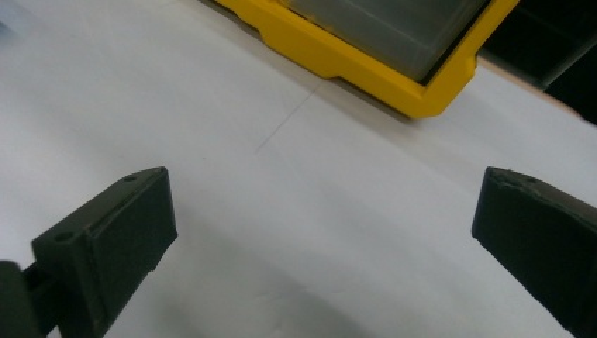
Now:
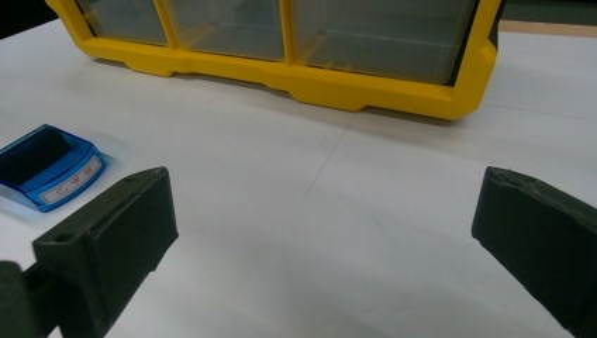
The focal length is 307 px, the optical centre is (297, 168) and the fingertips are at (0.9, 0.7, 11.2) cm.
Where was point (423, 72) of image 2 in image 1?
[400, 61]
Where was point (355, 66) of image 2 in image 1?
[337, 30]
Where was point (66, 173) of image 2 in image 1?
out of view
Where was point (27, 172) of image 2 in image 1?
out of view
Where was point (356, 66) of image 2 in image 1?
[339, 30]
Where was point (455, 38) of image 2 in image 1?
[441, 39]
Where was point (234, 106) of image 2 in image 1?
[191, 22]
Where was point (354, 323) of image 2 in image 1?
[288, 296]
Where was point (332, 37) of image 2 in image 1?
out of view
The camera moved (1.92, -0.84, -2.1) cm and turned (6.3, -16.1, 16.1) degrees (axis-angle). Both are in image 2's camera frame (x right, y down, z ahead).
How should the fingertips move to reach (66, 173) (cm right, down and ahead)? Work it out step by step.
Match in image 1: out of view, so can't triangulate
Depth ≈ 17.9 cm
Right of the camera ≈ -13.7 cm
Down from the camera ≈ 0.3 cm
Offset = (right, down, depth) − fingertips = (-13.7, 0.3, 17.9) − (0.9, 0.7, 11.2) = (-14.6, -0.4, 6.7) cm
Is that point where the fingertips would close? no
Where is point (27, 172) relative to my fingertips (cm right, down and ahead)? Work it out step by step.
Match in image 1: out of view, so can't triangulate
Depth ≈ 18.8 cm
Right of the camera ≈ -16.7 cm
Down from the camera ≈ 0.2 cm
Offset = (right, down, depth) − fingertips = (-16.7, 0.2, 18.8) − (0.9, 0.7, 11.2) = (-17.6, -0.5, 7.6) cm
Is that point where the fingertips would close? no
